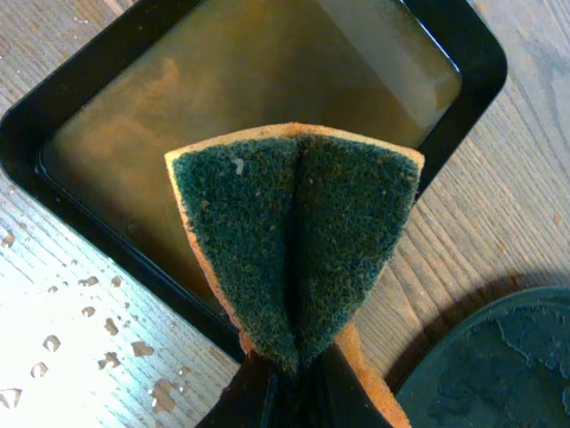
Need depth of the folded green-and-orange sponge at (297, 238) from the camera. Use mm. 80 millimeters
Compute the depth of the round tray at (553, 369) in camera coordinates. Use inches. 12.6 inches
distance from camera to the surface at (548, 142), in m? 0.329 meters
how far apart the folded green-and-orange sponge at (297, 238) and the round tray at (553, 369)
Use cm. 35.5 centimeters
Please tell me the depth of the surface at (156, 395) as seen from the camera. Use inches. 9.1 inches
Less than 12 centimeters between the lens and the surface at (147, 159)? no
